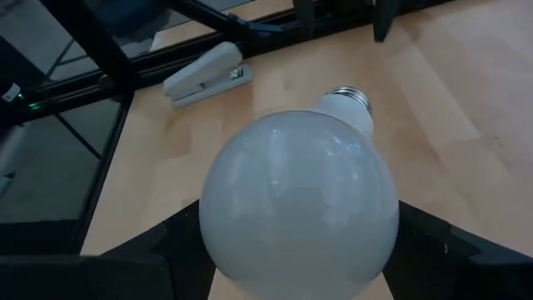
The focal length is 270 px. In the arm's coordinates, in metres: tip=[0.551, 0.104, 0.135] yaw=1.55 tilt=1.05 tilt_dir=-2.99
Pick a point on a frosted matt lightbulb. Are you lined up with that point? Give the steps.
Frosted matt lightbulb: at (298, 202)
Where the gripper would land if lowered straight down: (294, 197)
Error right in the image ≈ 0.007 m
Error up in the image ≈ -0.021 m
Image right, in the arm's axes = (cos(yaw), sin(yaw)) = (cos(1.55), sin(1.55)) = (0.021, 1.000)
Image up, in the arm's axes = (-sin(yaw), cos(yaw)) = (-1.000, 0.021)
Move = error right · image right + error up · image up = 0.007 · (0.021, 1.000) + (-0.021) · (-1.000, 0.021) = (0.021, 0.007) m
Target = tip + move = (0.551, 0.104) + (0.021, 0.007) = (0.572, 0.111) m
Distance to move = √(0.021² + 0.007²) = 0.022 m
Lined up (within 0.02 m)? 0.022 ≥ 0.02, so no
